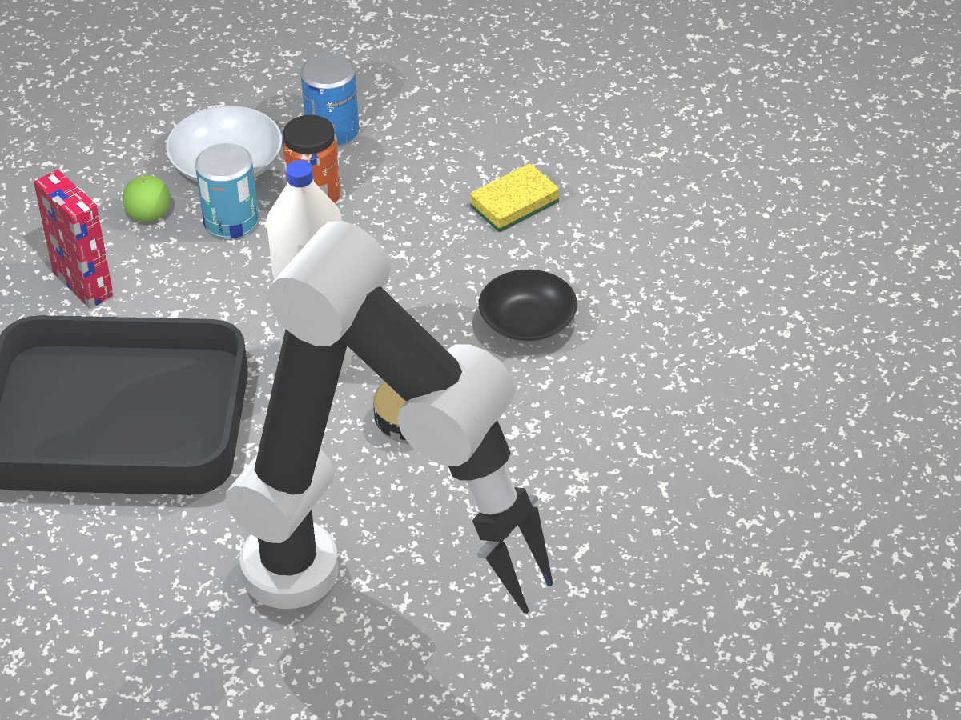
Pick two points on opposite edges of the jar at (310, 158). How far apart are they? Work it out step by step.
Real size: about 7.0 cm
Edges: (284, 161), (337, 157)
Size in pixels = sqrt((337 - 284)^2 + (161 - 157)^2) = 53 px
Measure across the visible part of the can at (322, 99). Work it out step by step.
Real size: about 7.2 cm
Edges: (304, 101), (356, 98)
Size in pixels = sqrt((356 - 304)^2 + (101 - 98)^2) = 52 px
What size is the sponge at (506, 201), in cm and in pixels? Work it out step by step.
Real size: about 10.8 cm
Edges: (479, 215), (550, 180)
Size in pixels = sqrt((550 - 479)^2 + (215 - 180)^2) = 79 px
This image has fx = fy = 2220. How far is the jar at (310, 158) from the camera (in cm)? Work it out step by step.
Distance from the camera = focal length * real size / size in pixels = 2220 * 7.0 / 53 = 293.2 cm
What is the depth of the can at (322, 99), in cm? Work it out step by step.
Distance from the camera = focal length * real size / size in pixels = 2220 * 7.2 / 52 = 307.4 cm
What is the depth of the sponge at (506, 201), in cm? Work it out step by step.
Distance from the camera = focal length * real size / size in pixels = 2220 * 10.8 / 79 = 303.5 cm
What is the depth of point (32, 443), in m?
2.683
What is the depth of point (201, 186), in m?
2.881
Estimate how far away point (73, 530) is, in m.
2.590
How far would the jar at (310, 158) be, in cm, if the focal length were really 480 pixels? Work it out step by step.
Distance from the camera = focal length * real size / size in pixels = 480 * 7.0 / 53 = 63.4 cm
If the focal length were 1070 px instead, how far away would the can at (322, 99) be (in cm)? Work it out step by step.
Distance from the camera = focal length * real size / size in pixels = 1070 * 7.2 / 52 = 148.2 cm
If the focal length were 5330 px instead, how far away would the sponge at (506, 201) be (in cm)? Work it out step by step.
Distance from the camera = focal length * real size / size in pixels = 5330 * 10.8 / 79 = 728.7 cm
